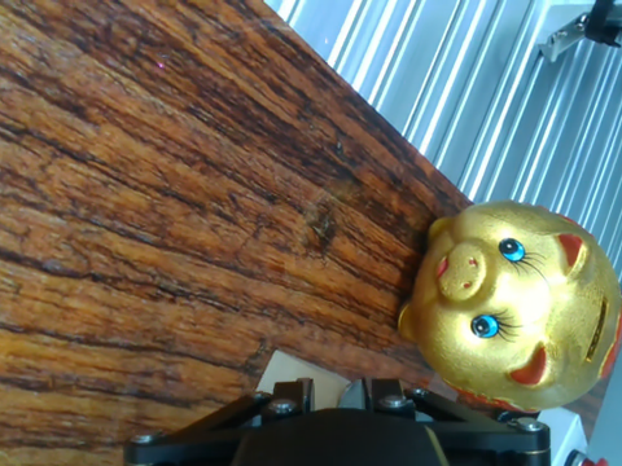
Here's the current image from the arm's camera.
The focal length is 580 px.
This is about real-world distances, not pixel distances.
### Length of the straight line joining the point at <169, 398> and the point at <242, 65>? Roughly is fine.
Straight line: 155 mm.

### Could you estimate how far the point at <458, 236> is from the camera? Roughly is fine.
Its depth is about 338 mm.

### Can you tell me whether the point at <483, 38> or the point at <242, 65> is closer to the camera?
The point at <242, 65> is closer.

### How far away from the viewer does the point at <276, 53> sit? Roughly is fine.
Around 276 mm.

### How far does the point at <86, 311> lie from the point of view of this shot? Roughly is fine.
It's roughly 237 mm from the lens.

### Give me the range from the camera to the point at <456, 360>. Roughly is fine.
The point at <456, 360> sits about 332 mm away.

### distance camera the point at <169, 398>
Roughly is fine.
I'd say 275 mm.

